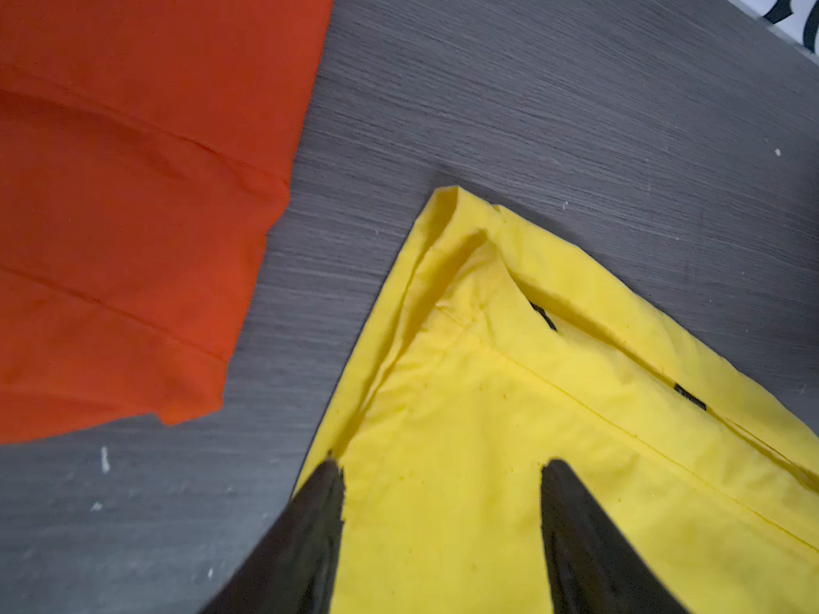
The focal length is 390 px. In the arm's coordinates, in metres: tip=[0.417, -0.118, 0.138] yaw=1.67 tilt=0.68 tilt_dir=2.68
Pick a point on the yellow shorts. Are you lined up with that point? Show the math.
Yellow shorts: at (485, 384)
Spot straight below the gripper: (341, 389)
Gap right in the picture ≈ 0.080 m
Gap up in the picture ≈ -0.003 m
Picture right, in the arm's axes = (cos(yaw), sin(yaw)) = (cos(1.67), sin(1.67)) = (-0.099, 0.995)
Picture up, in the arm's axes = (-sin(yaw), cos(yaw)) = (-0.995, -0.099)
Move = gap right · picture right + gap up · picture up = 0.080 · (-0.099, 0.995) + (-0.003) · (-0.995, -0.099) = (-0.005, 0.080) m
Goal = tip + move = (0.417, -0.118) + (-0.005, 0.080) = (0.412, -0.038) m
Distance to move = √((-0.005)² + 0.080²) = 0.080 m
Lined up (within 0.02 m)? 0.080 ≥ 0.02, so no
